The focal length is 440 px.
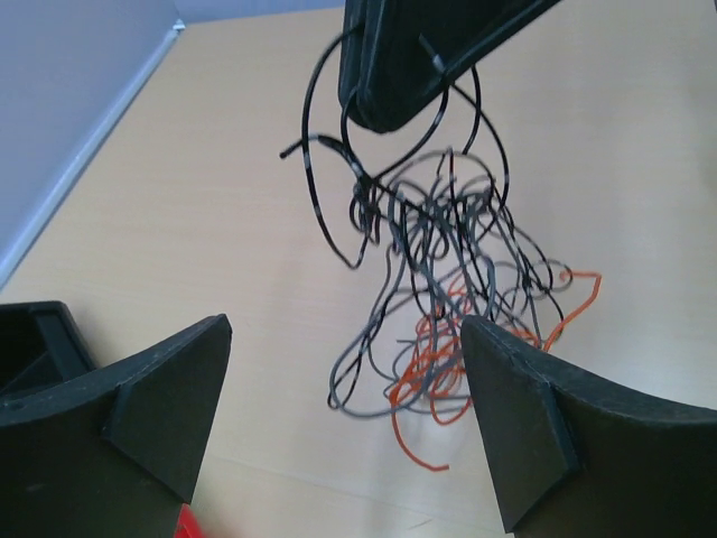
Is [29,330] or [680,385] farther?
[29,330]

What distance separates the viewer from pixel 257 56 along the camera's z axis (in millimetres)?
609

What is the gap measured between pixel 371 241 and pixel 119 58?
20.97 inches

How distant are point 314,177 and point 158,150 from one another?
234mm

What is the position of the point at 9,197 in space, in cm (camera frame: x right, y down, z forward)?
(-42.1, -9.2, 51.8)

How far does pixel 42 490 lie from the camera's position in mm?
64

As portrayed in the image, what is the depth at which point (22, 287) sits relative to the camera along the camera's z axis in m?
0.479

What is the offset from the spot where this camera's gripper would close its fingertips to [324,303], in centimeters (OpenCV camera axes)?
(-2.6, 0.8, 22.8)

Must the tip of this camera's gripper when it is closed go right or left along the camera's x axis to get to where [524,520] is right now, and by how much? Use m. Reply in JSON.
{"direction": "right", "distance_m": 0.042}

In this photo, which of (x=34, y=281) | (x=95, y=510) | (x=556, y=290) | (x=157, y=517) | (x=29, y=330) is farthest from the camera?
(x=34, y=281)

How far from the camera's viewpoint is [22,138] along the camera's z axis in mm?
525

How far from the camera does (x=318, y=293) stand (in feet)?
1.262

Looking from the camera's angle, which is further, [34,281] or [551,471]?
[34,281]

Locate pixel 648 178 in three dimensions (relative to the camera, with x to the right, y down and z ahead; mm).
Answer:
(241, -81, 365)

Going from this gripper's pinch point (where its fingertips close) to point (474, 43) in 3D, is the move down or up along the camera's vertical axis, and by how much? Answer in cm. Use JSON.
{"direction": "up", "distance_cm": 7.5}

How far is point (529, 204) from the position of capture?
0.380 metres

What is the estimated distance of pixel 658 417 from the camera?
2.40 inches

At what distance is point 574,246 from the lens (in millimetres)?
350

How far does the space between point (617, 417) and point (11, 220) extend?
65.6 cm

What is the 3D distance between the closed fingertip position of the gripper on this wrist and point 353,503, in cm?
19.8

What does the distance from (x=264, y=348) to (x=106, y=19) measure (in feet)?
1.839

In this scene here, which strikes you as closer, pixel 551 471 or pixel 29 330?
pixel 551 471

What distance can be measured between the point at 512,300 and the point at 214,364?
0.851 feet

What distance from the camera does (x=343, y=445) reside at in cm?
31.3

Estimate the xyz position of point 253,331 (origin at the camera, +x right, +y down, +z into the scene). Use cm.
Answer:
(-9.4, 4.8, 38.0)

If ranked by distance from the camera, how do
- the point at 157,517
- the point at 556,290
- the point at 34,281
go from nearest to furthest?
1. the point at 157,517
2. the point at 556,290
3. the point at 34,281

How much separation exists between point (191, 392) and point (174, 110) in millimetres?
576
